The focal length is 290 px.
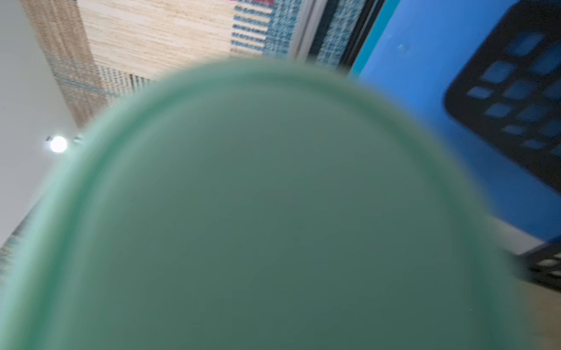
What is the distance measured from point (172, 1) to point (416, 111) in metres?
0.41

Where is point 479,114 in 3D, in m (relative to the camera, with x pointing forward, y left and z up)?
(0.259, -0.154, 0.047)

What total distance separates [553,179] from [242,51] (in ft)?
1.41

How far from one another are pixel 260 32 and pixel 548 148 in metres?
0.39

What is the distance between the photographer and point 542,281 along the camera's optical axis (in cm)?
40.7

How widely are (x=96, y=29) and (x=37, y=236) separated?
23.34 inches

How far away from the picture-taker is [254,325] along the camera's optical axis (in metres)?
0.08

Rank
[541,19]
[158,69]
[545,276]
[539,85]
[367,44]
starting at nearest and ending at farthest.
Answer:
[541,19] < [539,85] < [367,44] < [545,276] < [158,69]

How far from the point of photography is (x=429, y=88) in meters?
0.32

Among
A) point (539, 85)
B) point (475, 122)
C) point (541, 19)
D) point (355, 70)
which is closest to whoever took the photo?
point (541, 19)

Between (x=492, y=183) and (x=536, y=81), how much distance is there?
14.9 centimetres

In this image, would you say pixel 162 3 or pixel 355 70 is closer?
pixel 355 70

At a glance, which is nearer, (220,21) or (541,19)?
(541,19)

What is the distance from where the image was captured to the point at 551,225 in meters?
0.37

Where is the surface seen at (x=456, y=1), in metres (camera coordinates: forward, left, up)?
(0.271, -0.152, 0.144)

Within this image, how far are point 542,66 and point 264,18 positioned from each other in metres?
0.36

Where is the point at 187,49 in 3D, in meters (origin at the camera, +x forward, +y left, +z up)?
(0.516, 0.181, 0.229)

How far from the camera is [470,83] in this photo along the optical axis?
24.1 centimetres

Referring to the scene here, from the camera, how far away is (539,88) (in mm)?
240

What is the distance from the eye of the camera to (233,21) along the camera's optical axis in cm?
47.4

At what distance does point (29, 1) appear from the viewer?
46.5 centimetres

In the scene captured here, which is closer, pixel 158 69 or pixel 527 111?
pixel 527 111

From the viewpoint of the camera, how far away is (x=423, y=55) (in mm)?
306
